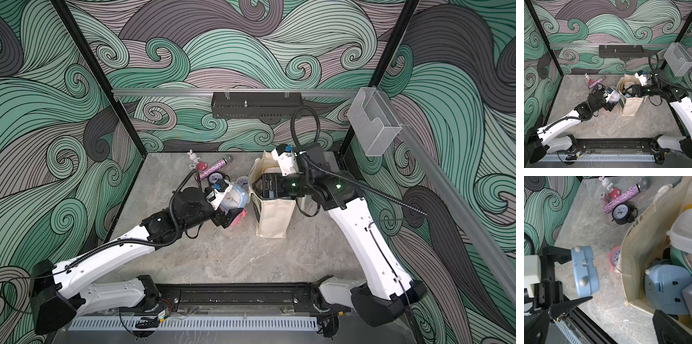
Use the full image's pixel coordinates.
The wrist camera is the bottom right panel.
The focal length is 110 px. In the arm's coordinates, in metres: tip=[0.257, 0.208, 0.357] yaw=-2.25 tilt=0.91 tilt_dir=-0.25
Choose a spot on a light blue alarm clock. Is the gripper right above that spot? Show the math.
Light blue alarm clock: pixel (586, 267)
Going straight down, the gripper lands at: (645, 301)
Error right in the image ≈ -0.058 m
Error up in the image ≈ 0.060 m
Image right, in the arm's axes = (cos(yaw), sin(yaw)) = (cos(-2.25), sin(-2.25)) = (-0.628, -0.778)
Image up, in the arm's axes = (-sin(yaw), cos(yaw)) = (0.778, -0.628)
Move = error right × image right + error up × image up = -0.058 × (-0.628, -0.778) + 0.060 × (0.778, -0.628) = (0.083, 0.007) m
Goal = tip + move = (0.257, 0.208) + (0.083, 0.007) = (0.340, 0.215) m
Length of the move = √(0.083² + 0.007²) = 0.083 m
Lined up (within 0.02 m)? 0.083 ≥ 0.02, so no
